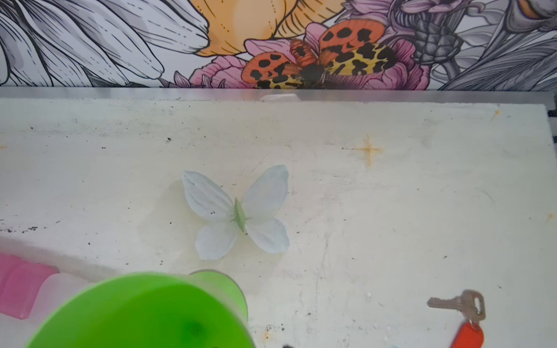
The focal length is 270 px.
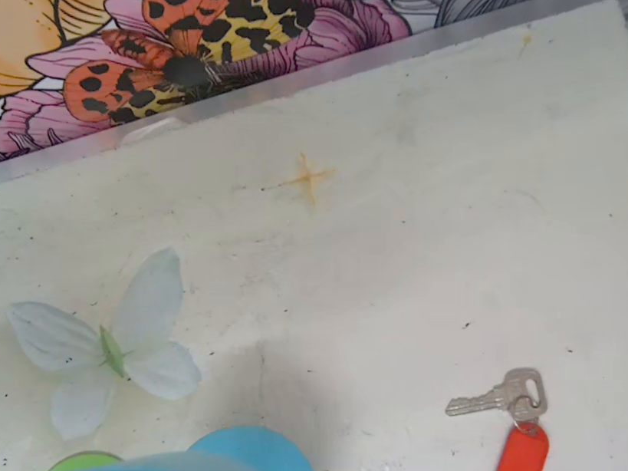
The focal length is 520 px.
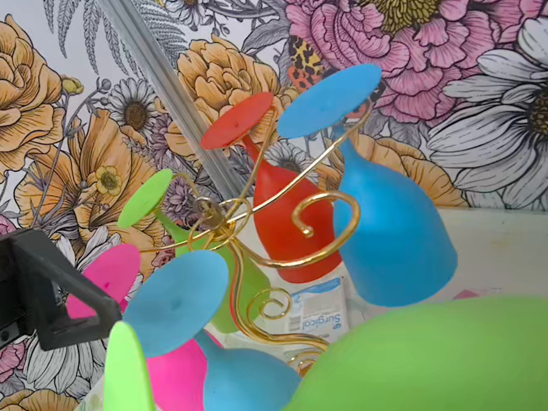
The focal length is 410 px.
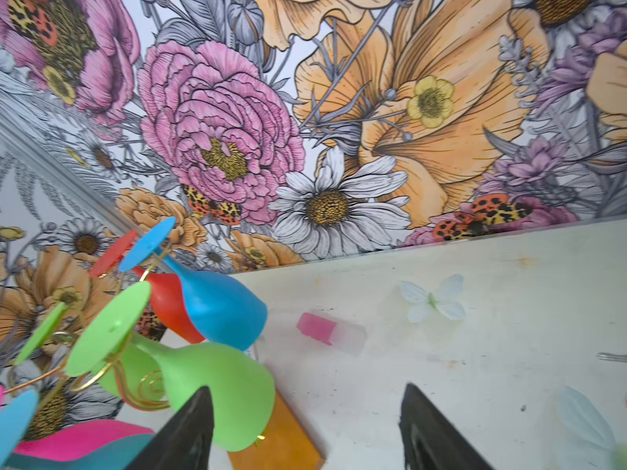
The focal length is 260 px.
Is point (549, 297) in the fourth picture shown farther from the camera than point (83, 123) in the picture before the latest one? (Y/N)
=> N
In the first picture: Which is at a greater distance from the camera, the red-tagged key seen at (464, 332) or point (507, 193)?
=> point (507, 193)
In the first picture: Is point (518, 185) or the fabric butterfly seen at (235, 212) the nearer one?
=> the fabric butterfly seen at (235, 212)
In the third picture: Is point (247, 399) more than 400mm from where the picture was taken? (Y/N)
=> N
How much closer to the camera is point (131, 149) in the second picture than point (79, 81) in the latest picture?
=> 166mm
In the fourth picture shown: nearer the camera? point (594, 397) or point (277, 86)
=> point (594, 397)
